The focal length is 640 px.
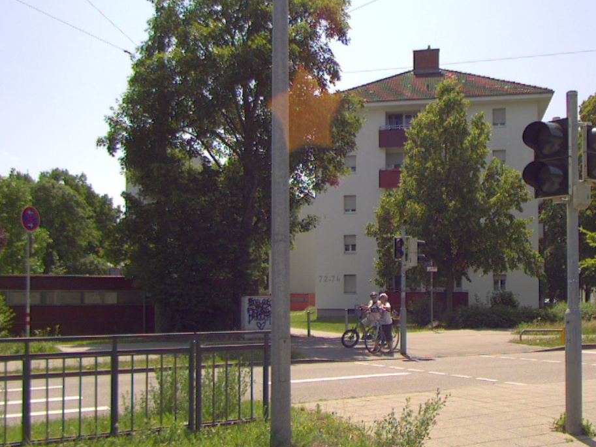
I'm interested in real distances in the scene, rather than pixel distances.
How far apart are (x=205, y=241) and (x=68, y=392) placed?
12.5 meters

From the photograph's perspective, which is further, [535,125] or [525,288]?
[525,288]

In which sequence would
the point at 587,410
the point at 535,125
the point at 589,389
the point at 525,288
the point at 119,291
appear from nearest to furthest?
1. the point at 535,125
2. the point at 587,410
3. the point at 589,389
4. the point at 119,291
5. the point at 525,288

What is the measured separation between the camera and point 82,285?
956 inches

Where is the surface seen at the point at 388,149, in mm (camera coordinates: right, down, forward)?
(6366, -4926, 45016)

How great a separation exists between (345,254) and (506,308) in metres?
18.0

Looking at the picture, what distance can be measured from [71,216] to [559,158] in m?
67.3

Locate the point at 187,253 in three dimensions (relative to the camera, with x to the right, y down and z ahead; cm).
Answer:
(-360, 96, 2135)

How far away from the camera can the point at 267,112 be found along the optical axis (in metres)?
5.62

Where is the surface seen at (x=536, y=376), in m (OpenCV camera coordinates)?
(3.95, 2.43, 10.24)

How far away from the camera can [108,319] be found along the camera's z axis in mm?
24556

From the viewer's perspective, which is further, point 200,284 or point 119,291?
point 119,291

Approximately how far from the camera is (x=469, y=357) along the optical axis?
46.2 ft

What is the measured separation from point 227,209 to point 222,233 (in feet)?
2.76

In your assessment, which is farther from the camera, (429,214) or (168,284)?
(429,214)

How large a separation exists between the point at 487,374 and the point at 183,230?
12.9 metres

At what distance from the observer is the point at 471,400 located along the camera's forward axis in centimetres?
737

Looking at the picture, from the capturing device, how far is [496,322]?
25.8 metres

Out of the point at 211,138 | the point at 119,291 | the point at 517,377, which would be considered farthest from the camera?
the point at 211,138

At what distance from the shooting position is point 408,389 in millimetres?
8344

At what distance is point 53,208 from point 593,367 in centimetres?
6365

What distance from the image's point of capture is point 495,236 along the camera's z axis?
97.3ft

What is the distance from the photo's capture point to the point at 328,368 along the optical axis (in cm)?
1223
